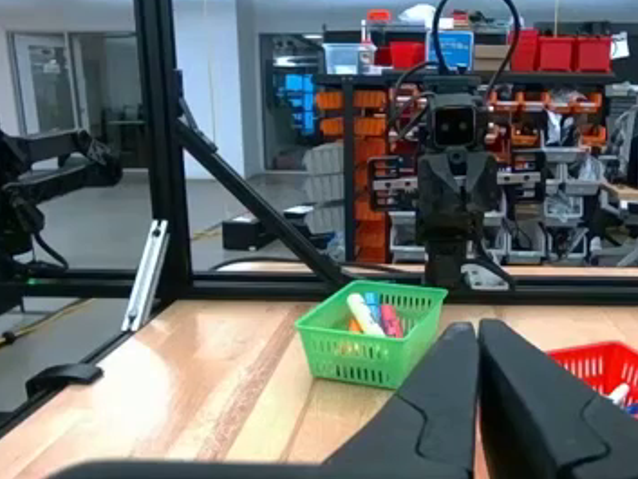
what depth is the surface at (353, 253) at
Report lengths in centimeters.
Approximately 270.7 cm.
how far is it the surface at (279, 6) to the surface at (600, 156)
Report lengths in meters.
Approximately 3.625 m.
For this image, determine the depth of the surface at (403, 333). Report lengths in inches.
Approximately 24.4 in.
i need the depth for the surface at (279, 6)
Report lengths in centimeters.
Approximately 502.4 cm.
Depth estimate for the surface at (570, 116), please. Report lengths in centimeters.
Approximately 205.3 cm.
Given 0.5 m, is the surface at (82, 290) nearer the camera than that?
No.
